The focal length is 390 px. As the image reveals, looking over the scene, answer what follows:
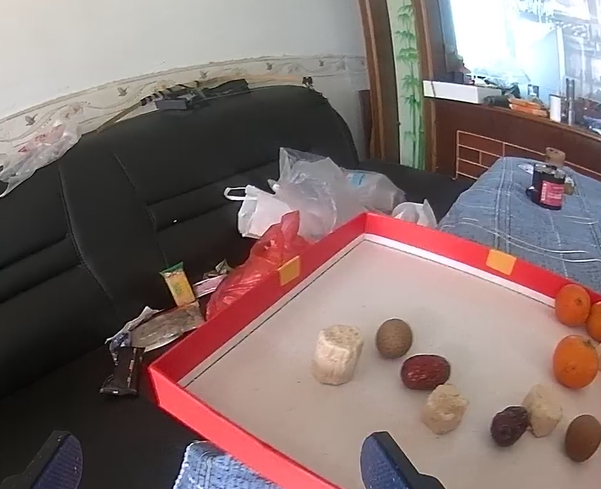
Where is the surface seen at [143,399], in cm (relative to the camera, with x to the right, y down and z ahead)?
(-29.1, 28.5, 64.7)

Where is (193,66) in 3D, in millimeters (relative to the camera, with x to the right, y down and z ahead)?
(-327, -625, 1219)

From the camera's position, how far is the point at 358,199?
0.902 m

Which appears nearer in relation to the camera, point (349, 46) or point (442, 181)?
point (442, 181)

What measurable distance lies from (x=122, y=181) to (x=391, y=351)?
861mm

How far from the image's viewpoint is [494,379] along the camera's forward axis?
20.8 cm

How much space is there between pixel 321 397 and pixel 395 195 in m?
1.036

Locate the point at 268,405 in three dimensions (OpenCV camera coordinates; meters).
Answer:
(-0.015, 0.081, 0.185)

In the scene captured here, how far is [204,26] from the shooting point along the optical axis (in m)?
1.212

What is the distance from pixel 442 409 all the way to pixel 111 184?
0.904 metres

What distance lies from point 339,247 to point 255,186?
820mm

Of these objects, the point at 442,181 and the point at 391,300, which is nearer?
the point at 391,300

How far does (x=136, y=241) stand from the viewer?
890 mm

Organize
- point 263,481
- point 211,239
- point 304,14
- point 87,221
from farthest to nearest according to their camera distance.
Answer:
point 304,14 → point 211,239 → point 87,221 → point 263,481

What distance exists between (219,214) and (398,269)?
783 millimetres

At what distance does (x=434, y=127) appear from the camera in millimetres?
1400

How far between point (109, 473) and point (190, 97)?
40.43 inches

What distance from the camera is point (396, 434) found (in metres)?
0.172

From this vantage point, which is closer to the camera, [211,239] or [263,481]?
[263,481]

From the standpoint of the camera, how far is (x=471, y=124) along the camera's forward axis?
4.110 feet

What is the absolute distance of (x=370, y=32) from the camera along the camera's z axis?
1.425m

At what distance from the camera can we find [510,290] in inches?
12.05

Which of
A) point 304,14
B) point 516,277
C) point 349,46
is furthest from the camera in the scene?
point 349,46
